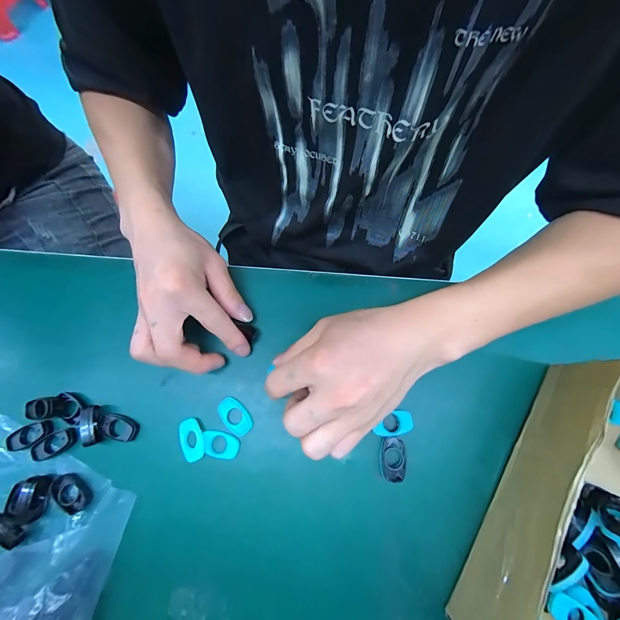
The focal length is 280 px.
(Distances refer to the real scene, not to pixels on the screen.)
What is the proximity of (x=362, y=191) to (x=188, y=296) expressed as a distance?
17.8 centimetres

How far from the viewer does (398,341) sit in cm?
18.1

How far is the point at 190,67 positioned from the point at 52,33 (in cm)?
250.1

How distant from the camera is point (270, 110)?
224mm

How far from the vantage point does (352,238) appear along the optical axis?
1.039ft

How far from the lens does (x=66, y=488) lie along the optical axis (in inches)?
8.55

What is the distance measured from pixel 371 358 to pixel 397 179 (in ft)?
0.57

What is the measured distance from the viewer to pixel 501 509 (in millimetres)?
197

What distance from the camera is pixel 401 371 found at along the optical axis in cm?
18.3

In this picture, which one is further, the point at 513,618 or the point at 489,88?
the point at 489,88

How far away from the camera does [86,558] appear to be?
205 millimetres

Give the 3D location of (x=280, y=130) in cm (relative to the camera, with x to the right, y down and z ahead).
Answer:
(-2.6, -15.6, 23.9)

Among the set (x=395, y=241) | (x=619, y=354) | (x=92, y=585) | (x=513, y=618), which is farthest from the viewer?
(x=619, y=354)

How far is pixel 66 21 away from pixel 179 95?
3.79 inches

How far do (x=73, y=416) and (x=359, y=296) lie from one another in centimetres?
26.9

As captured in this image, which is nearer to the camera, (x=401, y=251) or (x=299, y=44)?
(x=299, y=44)

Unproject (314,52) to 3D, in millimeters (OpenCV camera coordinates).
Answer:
(3, -166, 177)

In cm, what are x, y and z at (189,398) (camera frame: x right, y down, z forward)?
(-10.5, 7.7, 23.9)

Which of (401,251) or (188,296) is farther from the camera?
(401,251)

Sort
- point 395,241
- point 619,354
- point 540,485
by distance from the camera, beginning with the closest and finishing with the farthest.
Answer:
point 540,485 → point 395,241 → point 619,354

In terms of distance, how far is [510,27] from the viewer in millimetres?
149

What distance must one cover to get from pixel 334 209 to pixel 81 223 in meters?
0.45

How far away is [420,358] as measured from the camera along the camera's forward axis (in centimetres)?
18.6
